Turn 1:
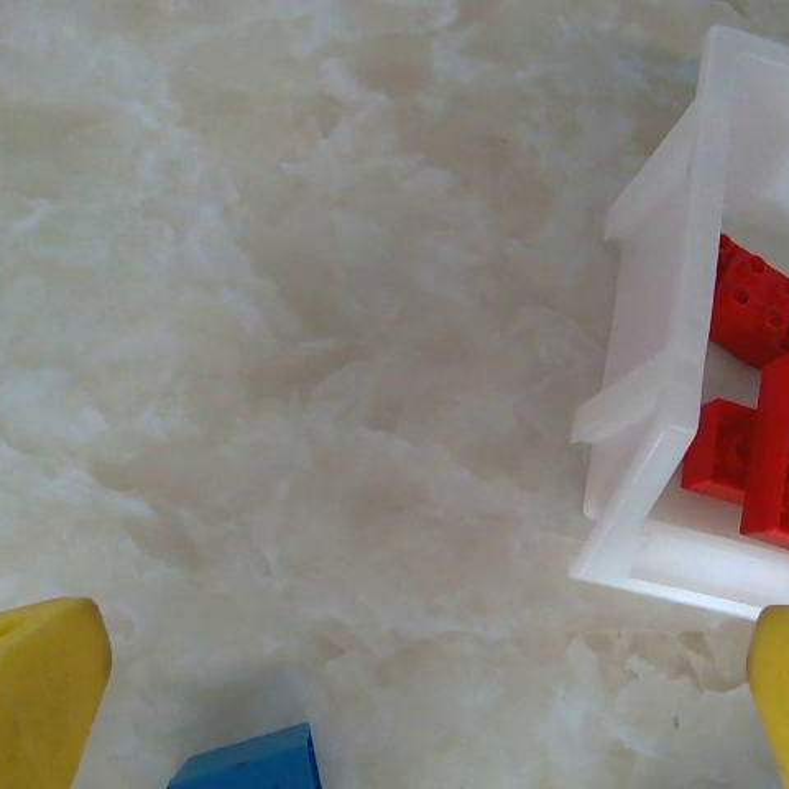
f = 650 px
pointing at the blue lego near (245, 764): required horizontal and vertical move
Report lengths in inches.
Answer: left: 2.0, then down: 3.8
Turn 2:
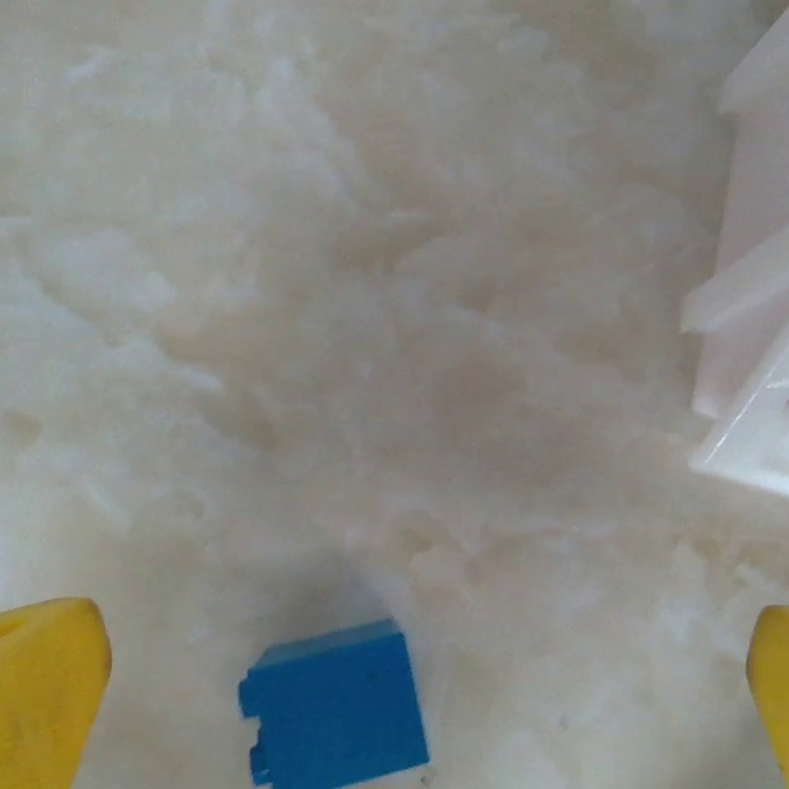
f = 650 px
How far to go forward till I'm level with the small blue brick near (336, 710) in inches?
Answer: 1.5
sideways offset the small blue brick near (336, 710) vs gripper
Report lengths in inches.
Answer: left: 0.9
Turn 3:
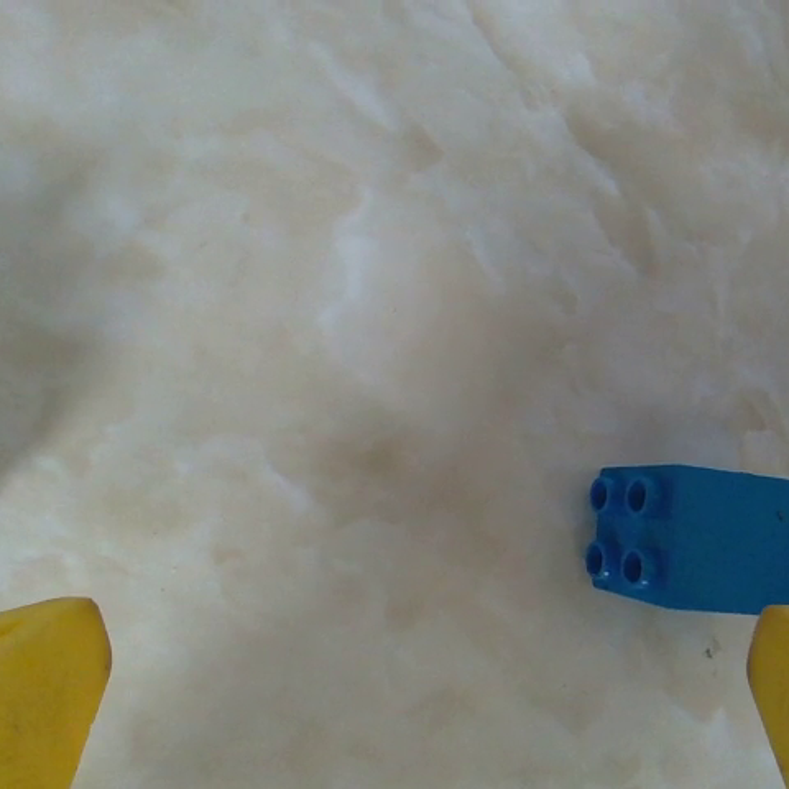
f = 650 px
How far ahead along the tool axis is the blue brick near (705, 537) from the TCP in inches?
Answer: 1.8
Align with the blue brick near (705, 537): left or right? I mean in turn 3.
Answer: right
